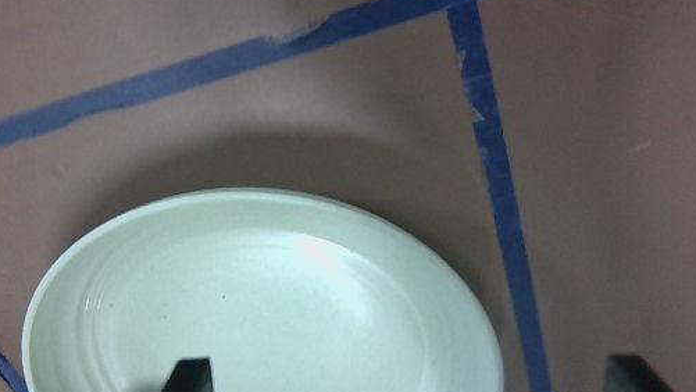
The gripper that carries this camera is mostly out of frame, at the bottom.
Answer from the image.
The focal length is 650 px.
1. Is 20 cm more than the distance from the fingertips to the plate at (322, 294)?
Options: No | Yes
Yes
